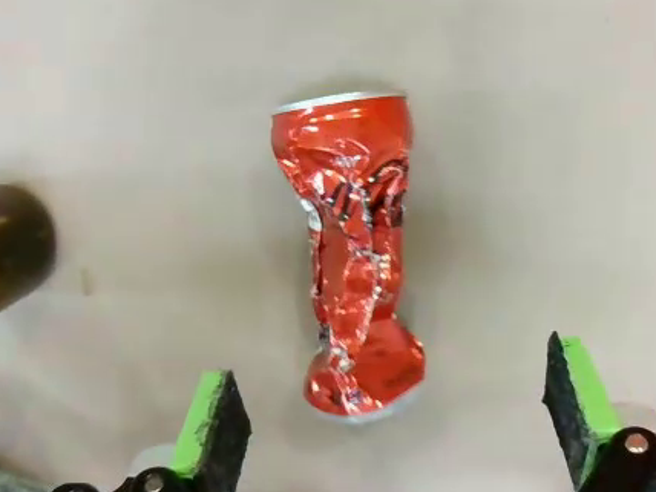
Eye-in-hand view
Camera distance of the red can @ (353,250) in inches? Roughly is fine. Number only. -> 7
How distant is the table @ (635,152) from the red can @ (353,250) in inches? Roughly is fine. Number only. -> 5
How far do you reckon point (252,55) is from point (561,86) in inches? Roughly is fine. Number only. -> 5
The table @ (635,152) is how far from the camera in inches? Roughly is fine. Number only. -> 9
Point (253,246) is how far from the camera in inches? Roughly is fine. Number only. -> 9
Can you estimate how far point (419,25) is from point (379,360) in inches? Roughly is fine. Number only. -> 5
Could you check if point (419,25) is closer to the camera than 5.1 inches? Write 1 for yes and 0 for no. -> 0
